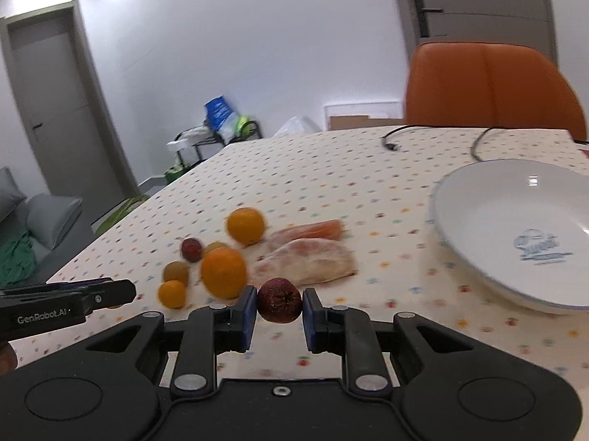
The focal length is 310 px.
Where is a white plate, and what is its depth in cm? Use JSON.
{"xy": [524, 221], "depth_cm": 22.3}
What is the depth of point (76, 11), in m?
1.772
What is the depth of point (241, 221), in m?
0.296
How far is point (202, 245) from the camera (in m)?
0.306
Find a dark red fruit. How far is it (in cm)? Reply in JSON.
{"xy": [278, 298], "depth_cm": 12.7}
